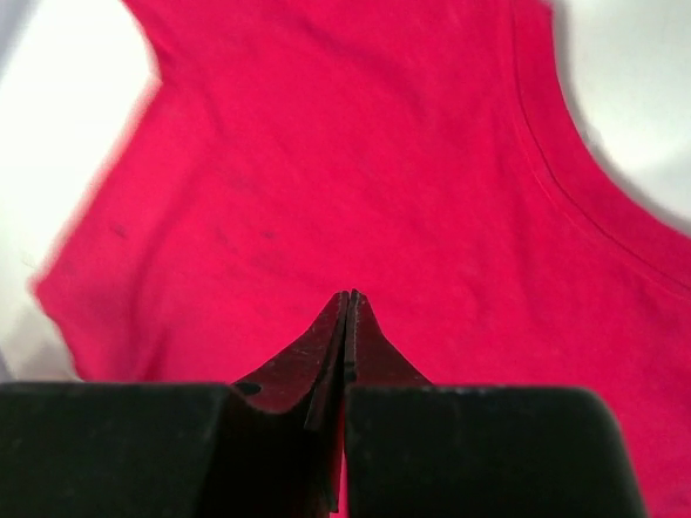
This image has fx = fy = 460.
The distance from the camera to the spot at pixel [108, 48] is 393 mm.
Of the spot at pixel [88, 244] and the spot at pixel [644, 102], the camera is farther from the spot at pixel [88, 244].
Along the camera's viewing axis, the spot at pixel [561, 151] is 223 mm out.
